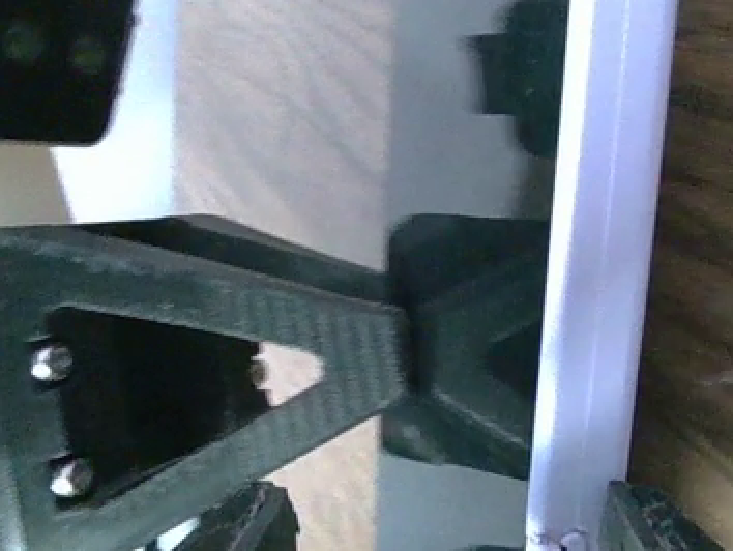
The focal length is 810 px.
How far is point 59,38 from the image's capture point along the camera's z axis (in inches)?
6.88

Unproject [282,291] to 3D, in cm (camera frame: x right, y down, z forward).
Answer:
(-1.4, 0.3, 14.3)

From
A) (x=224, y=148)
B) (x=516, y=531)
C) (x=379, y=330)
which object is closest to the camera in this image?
(x=516, y=531)

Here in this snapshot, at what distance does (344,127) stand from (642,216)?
0.504ft

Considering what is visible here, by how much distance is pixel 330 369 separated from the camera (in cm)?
14.2

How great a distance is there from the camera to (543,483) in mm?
91

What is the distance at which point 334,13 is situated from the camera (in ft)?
0.763

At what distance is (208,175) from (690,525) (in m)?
0.368

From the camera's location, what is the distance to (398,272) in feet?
0.509

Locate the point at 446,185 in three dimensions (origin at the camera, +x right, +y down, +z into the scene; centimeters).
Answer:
(1.2, -1.4, 12.5)

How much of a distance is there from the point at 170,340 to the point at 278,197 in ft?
0.403

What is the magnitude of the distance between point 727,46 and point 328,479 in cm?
19.9

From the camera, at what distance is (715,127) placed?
0.101 meters

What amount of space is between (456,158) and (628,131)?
39 mm

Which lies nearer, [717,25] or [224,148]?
[717,25]

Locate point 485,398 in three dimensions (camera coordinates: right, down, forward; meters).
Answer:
(0.016, 0.017, 0.109)

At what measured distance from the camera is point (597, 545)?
0.304 ft

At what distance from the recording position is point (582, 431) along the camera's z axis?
0.293ft

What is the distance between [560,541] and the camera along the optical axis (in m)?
0.091

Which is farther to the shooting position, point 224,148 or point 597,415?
point 224,148

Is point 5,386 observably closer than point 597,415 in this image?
No

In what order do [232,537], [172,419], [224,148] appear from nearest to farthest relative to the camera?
1. [232,537]
2. [172,419]
3. [224,148]

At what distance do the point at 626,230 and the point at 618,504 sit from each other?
1.16 inches
